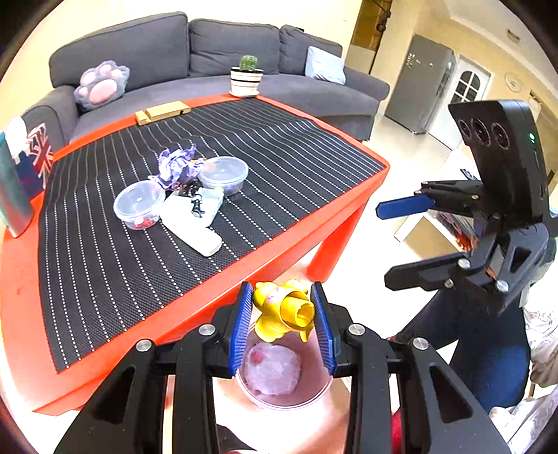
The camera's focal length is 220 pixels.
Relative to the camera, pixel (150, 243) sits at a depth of 7.2 in.
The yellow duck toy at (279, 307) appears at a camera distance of 3.9 in.
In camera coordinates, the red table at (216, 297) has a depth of 6.5 in.
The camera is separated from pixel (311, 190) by 11.0 in.
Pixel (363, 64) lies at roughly 97.3 in from the camera.
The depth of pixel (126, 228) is 7.4 in.
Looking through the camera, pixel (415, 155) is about 75.1 in away.
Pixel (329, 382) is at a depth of 13.7 in.
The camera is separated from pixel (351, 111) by 49.1 in.
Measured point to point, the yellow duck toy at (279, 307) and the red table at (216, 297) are 3.4 in apart.
